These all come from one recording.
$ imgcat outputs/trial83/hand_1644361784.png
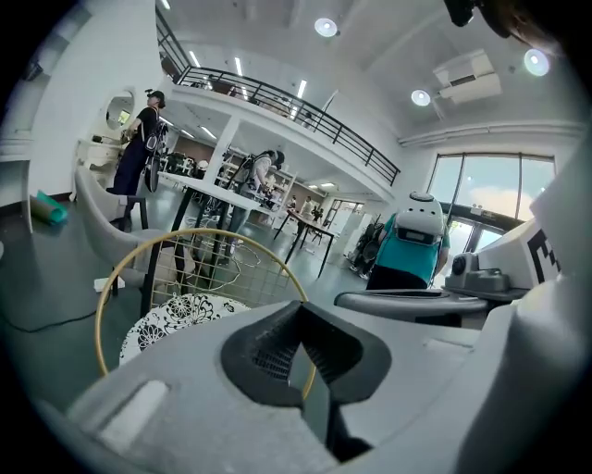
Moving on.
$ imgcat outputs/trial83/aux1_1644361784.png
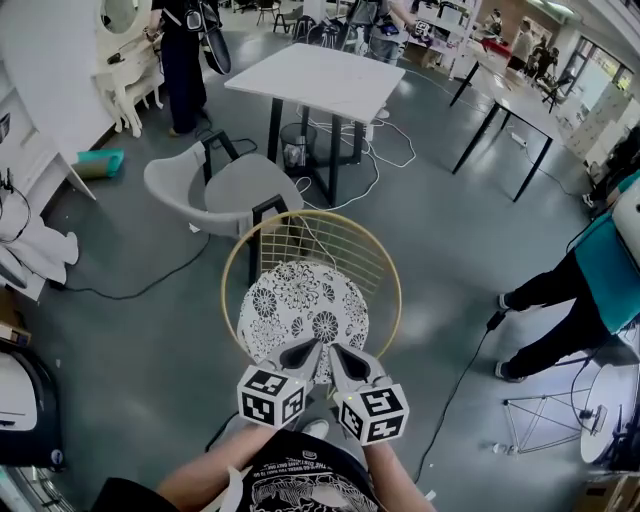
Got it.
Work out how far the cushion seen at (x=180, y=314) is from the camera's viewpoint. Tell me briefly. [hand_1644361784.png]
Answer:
Maybe 0.27 m.
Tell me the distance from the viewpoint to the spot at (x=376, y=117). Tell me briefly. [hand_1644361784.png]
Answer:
About 3.57 m.
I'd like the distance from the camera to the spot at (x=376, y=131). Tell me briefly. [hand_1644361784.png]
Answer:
That's 3.75 m.
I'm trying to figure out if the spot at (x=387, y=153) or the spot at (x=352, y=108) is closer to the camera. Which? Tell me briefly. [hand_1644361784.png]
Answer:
Pretty sure it's the spot at (x=352, y=108).
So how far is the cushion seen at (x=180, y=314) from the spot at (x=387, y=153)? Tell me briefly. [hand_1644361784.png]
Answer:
About 5.93 m.
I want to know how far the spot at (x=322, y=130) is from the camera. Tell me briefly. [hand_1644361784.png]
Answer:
I'd estimate 3.32 m.
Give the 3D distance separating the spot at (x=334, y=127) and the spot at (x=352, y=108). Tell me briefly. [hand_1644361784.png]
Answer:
That's roughly 1.35 m.
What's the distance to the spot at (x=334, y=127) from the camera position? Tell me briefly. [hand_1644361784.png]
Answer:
It's 3.27 m away.
